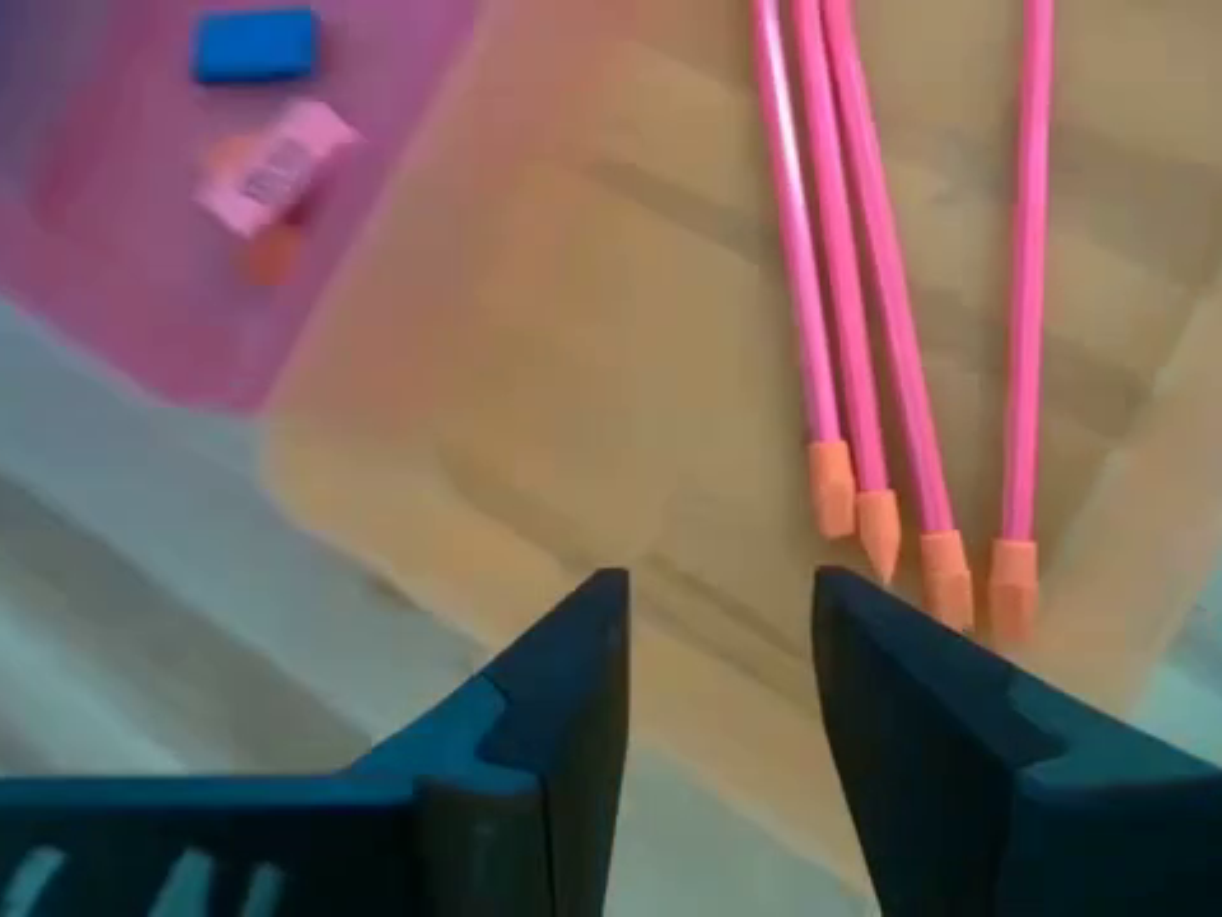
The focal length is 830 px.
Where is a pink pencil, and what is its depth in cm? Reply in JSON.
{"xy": [945, 564], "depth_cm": 21.2}
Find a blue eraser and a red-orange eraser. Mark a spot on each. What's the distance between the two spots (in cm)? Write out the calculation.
Blue eraser: at (255, 47), depth: about 27.3 cm
Red-orange eraser: at (1011, 587), depth: about 21.0 cm
Gap across the image: about 28.2 cm
Depth gap = 27.3 - 21.0 = 6.3 cm
Straight-line distance = sqrt(gap across the image^2 + depth gap^2) = sqrt(28.2^2 + 6.3^2) = 28.9 cm
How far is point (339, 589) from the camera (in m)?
0.26
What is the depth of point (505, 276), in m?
0.25
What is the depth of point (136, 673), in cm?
27.1
